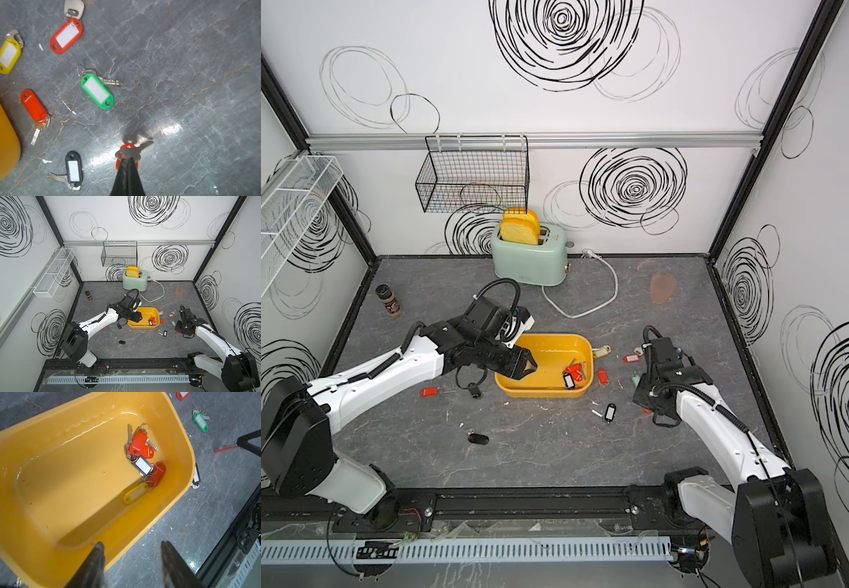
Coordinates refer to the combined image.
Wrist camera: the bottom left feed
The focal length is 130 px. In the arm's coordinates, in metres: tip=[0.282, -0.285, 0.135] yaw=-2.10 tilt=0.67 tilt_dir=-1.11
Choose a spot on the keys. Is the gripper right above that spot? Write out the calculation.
Keys: pixel (139, 443)
Going straight down, the gripper lands at: (100, 512)
Gap right in the picture ≈ 0.060 m
Gap up in the picture ≈ 0.105 m
Picture right, in the arm's axes = (cos(yaw), sin(yaw)) = (cos(-2.10), sin(-2.10)) = (-0.505, -0.863)
Picture up, in the arm's axes = (-sin(yaw), cos(yaw)) = (0.863, -0.505)
Move = gap right × picture right + gap up × picture up = 0.060 × (-0.505, -0.863) + 0.105 × (0.863, -0.505) = (0.060, -0.105) m
Goal = tip + move = (0.282, -0.285) + (0.060, -0.105) = (0.342, -0.390) m
Distance to move = √(0.060² + (-0.105)²) = 0.121 m
Lined up (within 0.02 m)? 0.121 ≥ 0.02, so no
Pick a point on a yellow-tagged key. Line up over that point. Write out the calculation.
Yellow-tagged key: pixel (135, 493)
Going straight down, the gripper lands at: (100, 512)
Gap right in the picture ≈ 0.057 m
Gap up in the picture ≈ 0.025 m
Picture right, in the arm's axes = (cos(yaw), sin(yaw)) = (cos(-2.10), sin(-2.10)) = (-0.505, -0.863)
Picture up, in the arm's axes = (-sin(yaw), cos(yaw)) = (0.863, -0.505)
Move = gap right × picture right + gap up × picture up = 0.057 × (-0.505, -0.863) + 0.025 × (0.863, -0.505) = (-0.007, -0.062) m
Goal = tip + move = (0.282, -0.285) + (-0.007, -0.062) = (0.275, -0.347) m
Distance to move = √((-0.007)² + (-0.062)²) = 0.062 m
Already lined up (within 0.02 m)? 0.062 ≥ 0.02, so no
